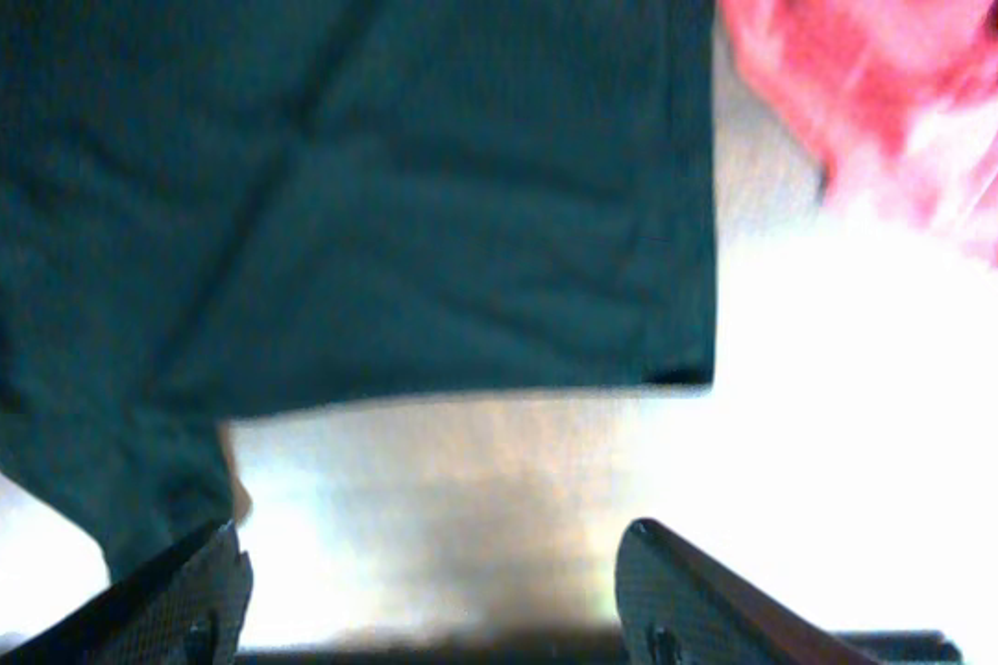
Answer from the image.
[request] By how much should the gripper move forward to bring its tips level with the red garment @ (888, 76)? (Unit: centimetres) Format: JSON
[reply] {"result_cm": 20.4}
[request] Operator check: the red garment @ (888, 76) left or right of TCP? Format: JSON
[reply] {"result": "right"}
